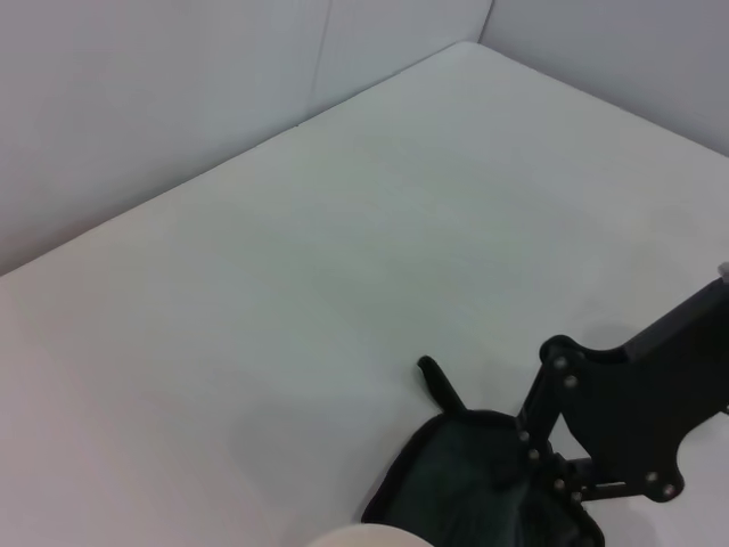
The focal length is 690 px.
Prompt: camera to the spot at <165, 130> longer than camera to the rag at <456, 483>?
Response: Yes.

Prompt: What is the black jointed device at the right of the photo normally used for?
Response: Gripping and picking up objects

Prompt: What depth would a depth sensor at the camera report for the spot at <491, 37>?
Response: 0.93 m.

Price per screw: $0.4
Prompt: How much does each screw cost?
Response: $0.4

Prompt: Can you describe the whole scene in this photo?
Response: A plain white surface fills most of the view, with pale upright panels along its far edges. At the lower right, a black mechanical gripper with visible screws is next to a dark, fabric-like item with a black edge and a small loop or tab. Part of a rounded, pale object shows at the bottom edge.

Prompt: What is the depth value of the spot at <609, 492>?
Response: 0.35 m.

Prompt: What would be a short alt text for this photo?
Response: Black gripper and dark fabric item on a white table

